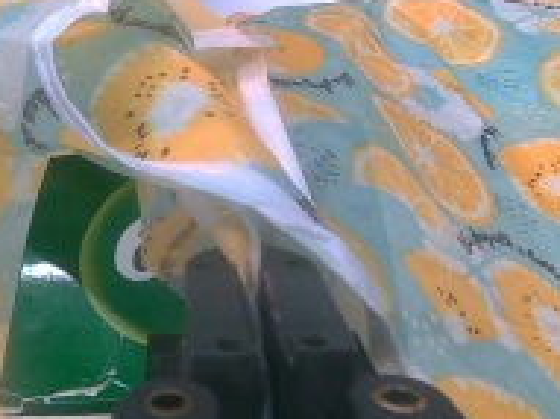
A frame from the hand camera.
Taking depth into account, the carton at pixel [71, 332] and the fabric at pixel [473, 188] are six inches apart.
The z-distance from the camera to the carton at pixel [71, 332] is five inches.
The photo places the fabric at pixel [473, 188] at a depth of nine inches.
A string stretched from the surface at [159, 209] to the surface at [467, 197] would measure five inches.
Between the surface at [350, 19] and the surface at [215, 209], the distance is eight inches.
